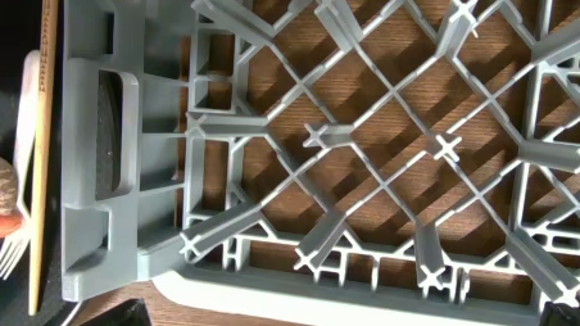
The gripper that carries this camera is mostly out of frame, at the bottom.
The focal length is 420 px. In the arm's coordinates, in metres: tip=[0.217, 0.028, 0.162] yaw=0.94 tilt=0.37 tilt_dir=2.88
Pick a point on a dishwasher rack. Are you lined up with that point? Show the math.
Dishwasher rack: at (362, 134)
Going straight down, the gripper lands at: (384, 204)
Error right in the image ≈ -0.014 m
Error up in the image ≈ 0.044 m
Image right, in the arm's axes = (cos(yaw), sin(yaw)) = (cos(0.94), sin(0.94)) = (0.590, 0.808)
Image up, in the arm's axes = (-sin(yaw), cos(yaw)) = (-0.808, 0.590)
Move = error right × image right + error up × image up = -0.014 × (0.590, 0.808) + 0.044 × (-0.808, 0.590) = (-0.044, 0.015) m
New position = tip + move = (0.217, 0.028) + (-0.044, 0.015) = (0.173, 0.043) m
Length of the move = √((-0.044)² + 0.015²) = 0.046 m
Lined up (within 0.02 m)? 0.046 ≥ 0.02, so no
